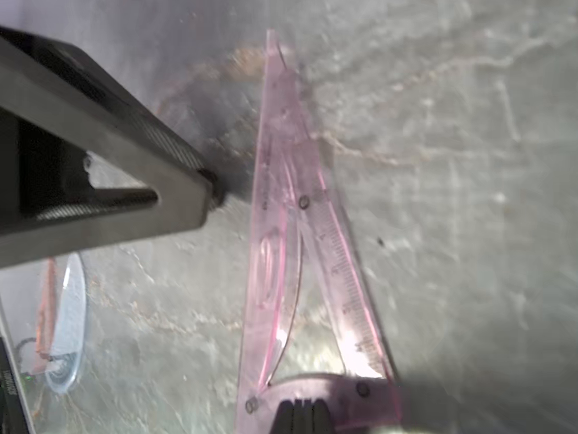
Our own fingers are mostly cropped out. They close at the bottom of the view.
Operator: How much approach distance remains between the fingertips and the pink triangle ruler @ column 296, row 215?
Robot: 1.6 inches.
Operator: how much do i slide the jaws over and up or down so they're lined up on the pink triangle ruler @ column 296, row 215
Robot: Left: 0.0 inches, up: 1.5 inches.
